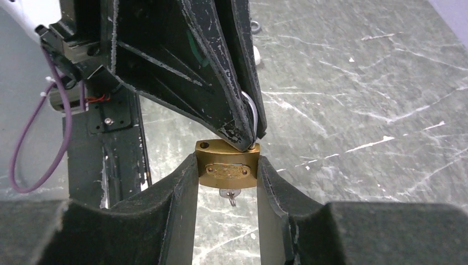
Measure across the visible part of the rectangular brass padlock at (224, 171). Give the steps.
True span ≈ 2.7 cm
Edge pixels: (223, 188), (228, 143)
Apparent span = √((228 - 223)² + (188 - 143)²) = 45 px
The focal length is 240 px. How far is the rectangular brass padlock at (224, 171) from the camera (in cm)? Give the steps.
Distance from the camera = focal length × true span / apparent span = 240 × 2.7 / 45 = 14.4 cm
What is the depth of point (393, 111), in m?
0.46
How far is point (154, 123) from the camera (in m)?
0.42
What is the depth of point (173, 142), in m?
0.41
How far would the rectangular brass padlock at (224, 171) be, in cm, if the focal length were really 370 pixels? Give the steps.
Distance from the camera = focal length × true span / apparent span = 370 × 2.7 / 45 = 22.2 cm
